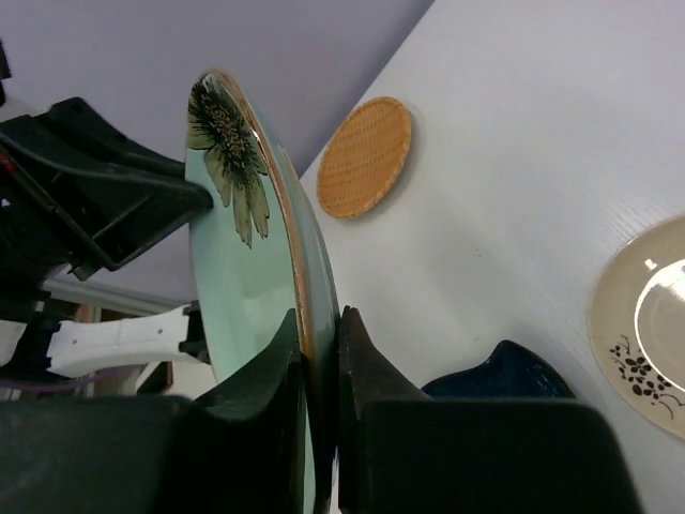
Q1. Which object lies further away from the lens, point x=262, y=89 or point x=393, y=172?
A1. Point x=262, y=89 is the farther one.

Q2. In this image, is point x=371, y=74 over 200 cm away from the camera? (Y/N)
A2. N

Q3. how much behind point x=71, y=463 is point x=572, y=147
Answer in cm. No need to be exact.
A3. 33 cm behind.

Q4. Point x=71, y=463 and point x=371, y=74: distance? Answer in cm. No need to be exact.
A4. About 71 cm apart.

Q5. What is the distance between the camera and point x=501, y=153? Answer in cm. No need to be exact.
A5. 42 cm, roughly.

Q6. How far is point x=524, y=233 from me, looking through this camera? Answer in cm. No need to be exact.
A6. Depth: 37 cm.

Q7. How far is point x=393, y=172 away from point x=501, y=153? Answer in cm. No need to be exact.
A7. ~13 cm

